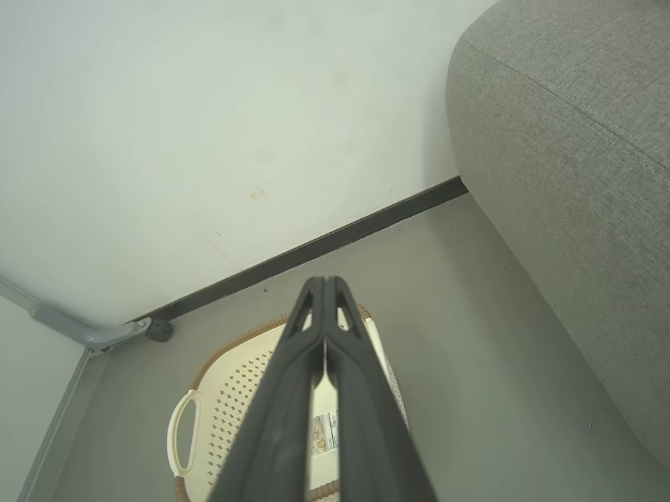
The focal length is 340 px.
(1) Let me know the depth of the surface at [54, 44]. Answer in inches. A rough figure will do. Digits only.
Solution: 20
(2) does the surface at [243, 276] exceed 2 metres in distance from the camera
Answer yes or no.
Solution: no
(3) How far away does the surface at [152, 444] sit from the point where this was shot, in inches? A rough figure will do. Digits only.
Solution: 26
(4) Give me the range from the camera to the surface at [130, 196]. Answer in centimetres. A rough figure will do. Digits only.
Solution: 68
